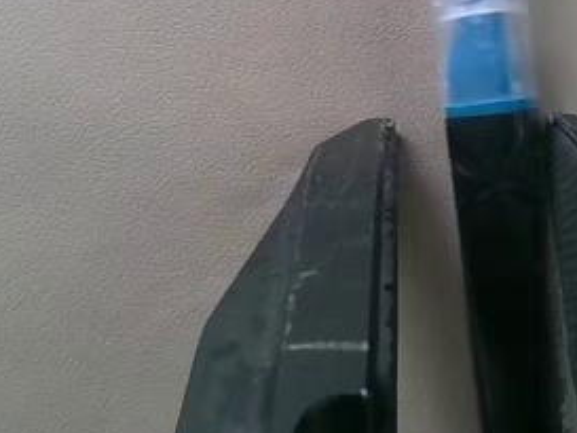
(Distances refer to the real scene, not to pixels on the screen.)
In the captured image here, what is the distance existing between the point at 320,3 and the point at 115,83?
27 millimetres

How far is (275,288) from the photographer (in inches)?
3.08

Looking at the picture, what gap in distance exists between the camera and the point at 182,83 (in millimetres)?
101

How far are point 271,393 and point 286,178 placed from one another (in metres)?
0.038

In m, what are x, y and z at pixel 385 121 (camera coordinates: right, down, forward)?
(0.011, -0.011, 0.097)

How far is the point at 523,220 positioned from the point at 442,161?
1.4 centimetres

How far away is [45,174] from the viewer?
0.104 meters

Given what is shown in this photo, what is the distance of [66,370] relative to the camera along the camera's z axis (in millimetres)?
105

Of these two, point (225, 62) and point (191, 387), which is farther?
point (225, 62)

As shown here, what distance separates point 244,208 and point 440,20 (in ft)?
0.106

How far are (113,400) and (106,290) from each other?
1.3 centimetres

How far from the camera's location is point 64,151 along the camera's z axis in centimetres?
10.4

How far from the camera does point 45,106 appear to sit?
104 mm

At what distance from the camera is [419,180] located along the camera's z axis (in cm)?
10.6

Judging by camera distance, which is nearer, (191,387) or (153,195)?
(191,387)

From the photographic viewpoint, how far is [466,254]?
101 mm

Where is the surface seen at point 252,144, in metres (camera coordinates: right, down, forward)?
(-0.004, -0.009, 0.099)

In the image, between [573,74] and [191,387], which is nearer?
[191,387]

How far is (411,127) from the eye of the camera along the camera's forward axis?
0.338 feet

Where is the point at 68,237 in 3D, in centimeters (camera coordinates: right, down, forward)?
(-2.6, 0.2, 10.4)

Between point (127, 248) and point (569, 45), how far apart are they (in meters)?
0.057
